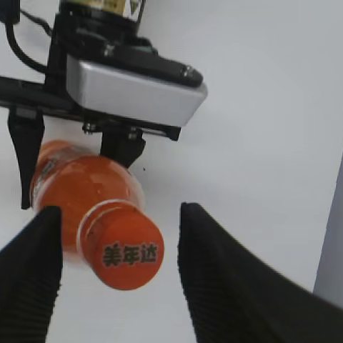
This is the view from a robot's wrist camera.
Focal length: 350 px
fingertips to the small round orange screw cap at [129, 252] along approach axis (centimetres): 0.9
